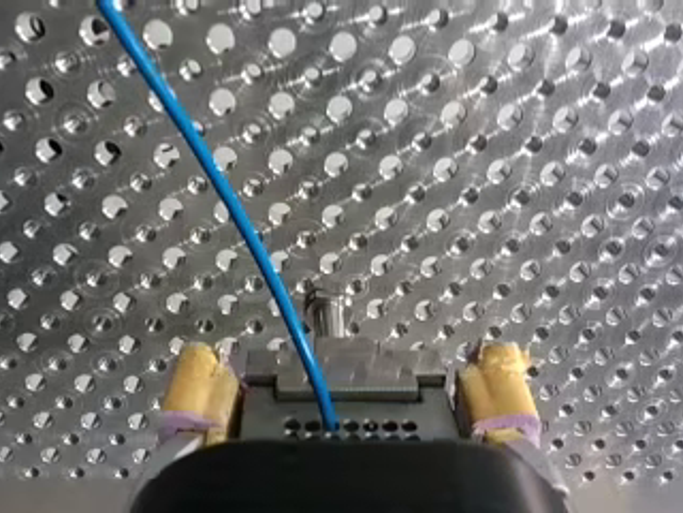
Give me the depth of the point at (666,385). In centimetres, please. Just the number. 29.6
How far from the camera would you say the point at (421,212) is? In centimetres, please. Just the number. 25.1
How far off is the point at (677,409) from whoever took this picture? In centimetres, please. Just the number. 30.2
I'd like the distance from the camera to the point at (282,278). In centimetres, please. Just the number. 25.9
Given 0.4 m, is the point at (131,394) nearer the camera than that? yes
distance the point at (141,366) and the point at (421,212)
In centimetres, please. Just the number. 13.6
